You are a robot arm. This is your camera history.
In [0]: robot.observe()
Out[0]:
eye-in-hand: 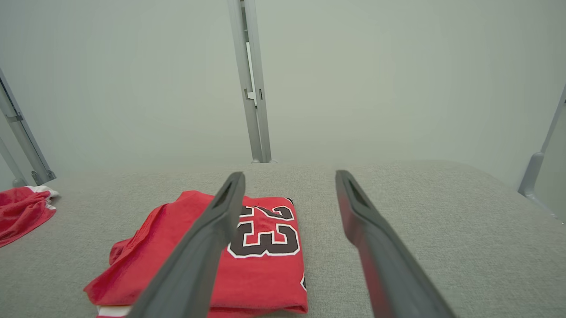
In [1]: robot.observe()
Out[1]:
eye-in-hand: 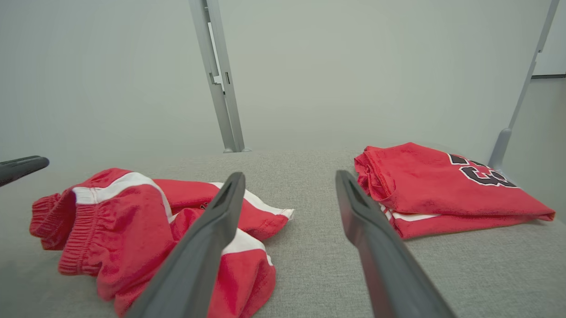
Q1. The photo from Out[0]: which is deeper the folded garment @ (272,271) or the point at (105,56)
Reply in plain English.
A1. Of the folded garment @ (272,271) and the point at (105,56), the one sitting further away is the point at (105,56).

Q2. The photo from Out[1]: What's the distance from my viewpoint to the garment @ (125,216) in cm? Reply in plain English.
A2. The camera's distance to the garment @ (125,216) comes out to 19.5 centimetres.

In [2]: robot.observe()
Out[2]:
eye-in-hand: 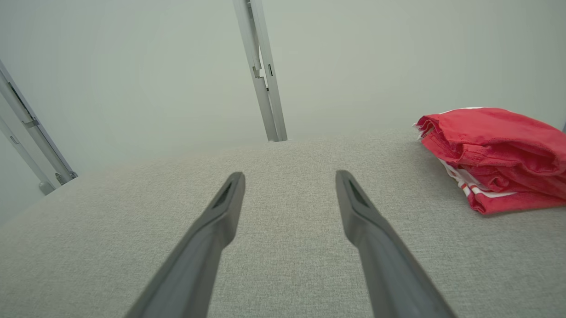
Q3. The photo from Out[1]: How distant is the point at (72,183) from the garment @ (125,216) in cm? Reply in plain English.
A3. A string stretched from the garment @ (125,216) to the point at (72,183) would measure 36.0 centimetres.

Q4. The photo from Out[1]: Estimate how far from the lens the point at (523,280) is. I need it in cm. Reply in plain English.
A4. The estimated depth of the point at (523,280) from the camera is 20.4 centimetres.

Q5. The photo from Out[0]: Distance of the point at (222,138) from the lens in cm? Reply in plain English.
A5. The camera is separated from the point at (222,138) by 86.8 centimetres.

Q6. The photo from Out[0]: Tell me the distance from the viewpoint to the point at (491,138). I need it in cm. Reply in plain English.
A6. The point at (491,138) has a depth from the camera of 73.8 centimetres.

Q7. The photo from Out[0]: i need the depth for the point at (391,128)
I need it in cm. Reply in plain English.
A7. Judging by eye, the point at (391,128) is 76.6 centimetres from the camera.

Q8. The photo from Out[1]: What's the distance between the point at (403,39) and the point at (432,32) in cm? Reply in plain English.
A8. The Euclidean distance from the point at (403,39) to the point at (432,32) measures 8.3 centimetres.

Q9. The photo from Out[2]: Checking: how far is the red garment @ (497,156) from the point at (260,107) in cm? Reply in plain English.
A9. Between the red garment @ (497,156) and the point at (260,107), the distance is 67.6 centimetres.

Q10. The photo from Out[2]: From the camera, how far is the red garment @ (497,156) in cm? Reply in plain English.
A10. Seen from the camera, the red garment @ (497,156) lies at a depth of 22.4 centimetres.

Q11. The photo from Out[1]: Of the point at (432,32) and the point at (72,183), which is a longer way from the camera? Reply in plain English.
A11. Of the two, the point at (432,32) and the point at (72,183), the farther is the point at (432,32).

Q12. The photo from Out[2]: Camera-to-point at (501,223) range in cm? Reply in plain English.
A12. The photo places the point at (501,223) at a depth of 22.2 centimetres.

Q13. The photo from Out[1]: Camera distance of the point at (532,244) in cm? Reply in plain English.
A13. Seen from the camera, the point at (532,244) lies at a depth of 23.8 centimetres.

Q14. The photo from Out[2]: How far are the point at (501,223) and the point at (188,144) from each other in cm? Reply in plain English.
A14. From the point at (501,223) to the point at (188,144) it is 93.1 centimetres.

